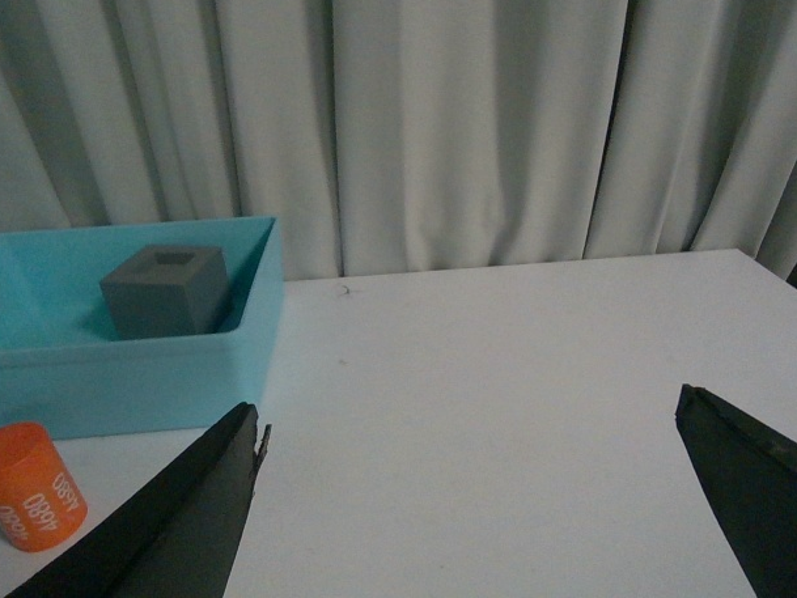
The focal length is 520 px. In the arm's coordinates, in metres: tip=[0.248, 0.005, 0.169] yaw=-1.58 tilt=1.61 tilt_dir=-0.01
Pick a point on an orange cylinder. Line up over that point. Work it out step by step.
Orange cylinder: pixel (35, 503)
Where the gripper would land: below the image
Error right in the image ≈ -0.262 m
Error up in the image ≈ 0.161 m
Image right, in the arm's axes = (cos(yaw), sin(yaw)) = (cos(-1.58), sin(-1.58)) = (-0.009, -1.000)
Image up, in the arm's axes = (-sin(yaw), cos(yaw)) = (1.000, -0.009)
Move = error right × image right + error up × image up = -0.262 × (-0.009, -1.000) + 0.161 × (1.000, -0.009) = (0.163, 0.261) m
Goal = tip + move = (0.248, 0.005) + (0.163, 0.261) = (0.411, 0.266) m
Length of the move = √(0.163² + 0.261²) = 0.308 m
Lined up before moving (within 0.02 m)? 0.308 ≥ 0.02, so no
